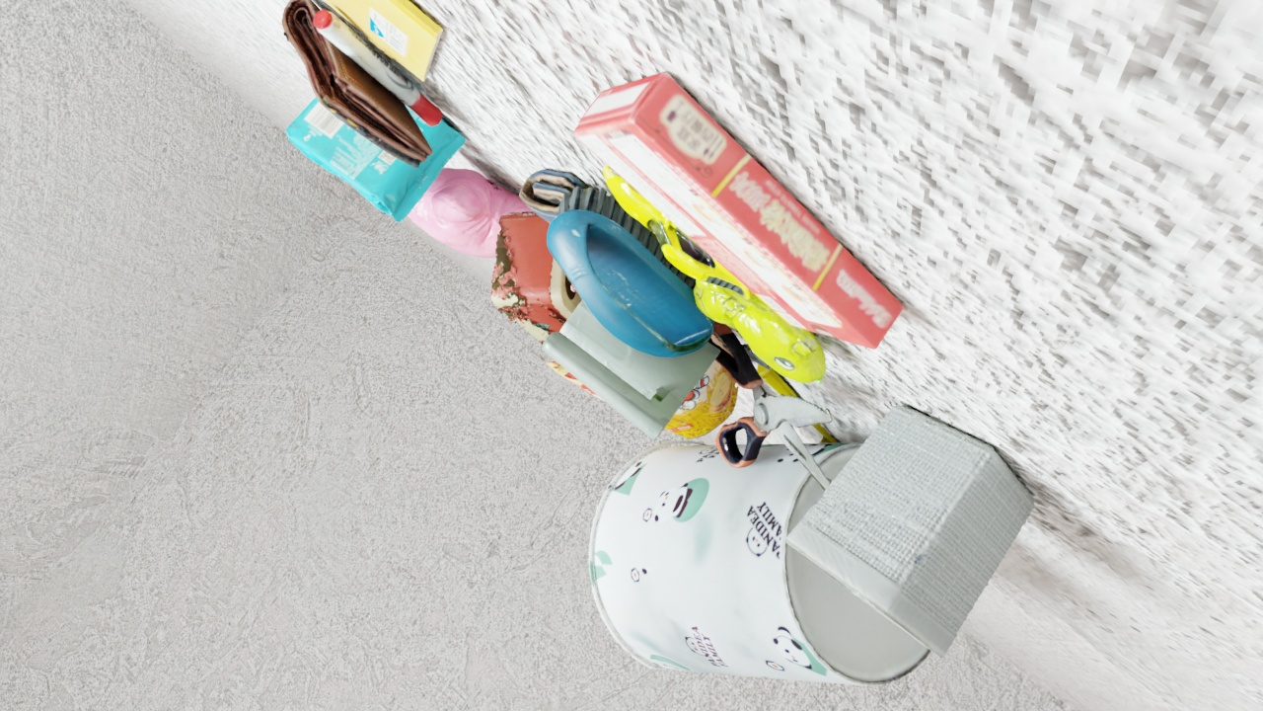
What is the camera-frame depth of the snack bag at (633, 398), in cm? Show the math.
Opposite edges: (543, 343), (709, 368)
Physical span across the line of sight: about 15.1 cm
Apparent span = sqrt((709 - 543)^2 + (368 - 343)^2) = 168 px
Focal length: about 910 px
Depth = focal length * physical span / apparent span = 910 * 15.1 / 168 = 81.8 cm
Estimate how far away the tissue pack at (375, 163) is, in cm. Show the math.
Opposite edges: (312, 100), (429, 186)
Physical span across the line of sight: about 12.3 cm
Apparent span = sqrt((429 - 312)^2 + (186 - 100)^2) = 145 px
Depth = focal length * physical span / apparent span = 910 * 12.3 / 145 = 77.2 cm
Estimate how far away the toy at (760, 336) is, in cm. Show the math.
Opposite edges: (695, 285), (825, 372)
Physical span across the line of sight: about 9.7 cm
Apparent span = sqrt((825 - 695)^2 + (372 - 285)^2) = 156 px
Depth = focal length * physical span / apparent span = 910 * 9.7 / 156 = 56.6 cm
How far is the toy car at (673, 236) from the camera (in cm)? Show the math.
Opposite edges: (601, 170), (744, 294)
Physical span across the line of sight: about 10.0 cm
Apparent span = sqrt((744 - 601)^2 + (294 - 170)^2) = 189 px
Depth = focal length * physical span / apparent span = 910 * 10.0 / 189 = 48.1 cm
